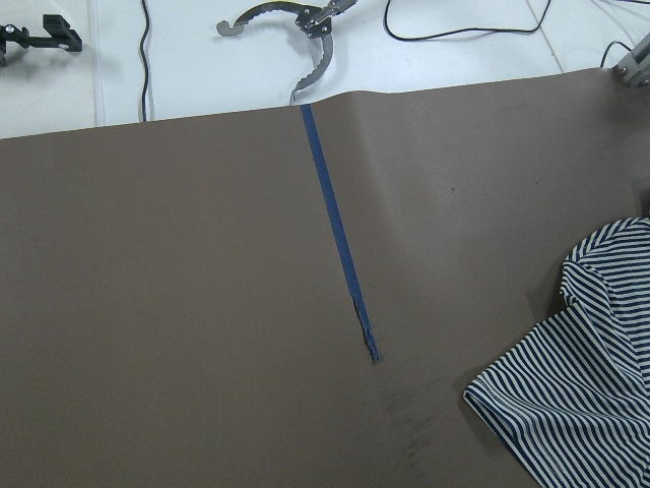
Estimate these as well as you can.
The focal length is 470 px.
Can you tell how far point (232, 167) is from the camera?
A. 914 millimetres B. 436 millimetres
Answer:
B.
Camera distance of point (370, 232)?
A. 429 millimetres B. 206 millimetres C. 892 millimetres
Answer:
A.
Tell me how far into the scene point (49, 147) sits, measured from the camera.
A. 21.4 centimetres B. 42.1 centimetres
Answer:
B.
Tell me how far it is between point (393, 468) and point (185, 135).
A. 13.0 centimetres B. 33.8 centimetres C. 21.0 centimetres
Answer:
B.
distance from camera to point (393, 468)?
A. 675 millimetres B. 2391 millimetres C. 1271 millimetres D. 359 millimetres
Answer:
D.
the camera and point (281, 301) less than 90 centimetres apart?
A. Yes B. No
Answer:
A.
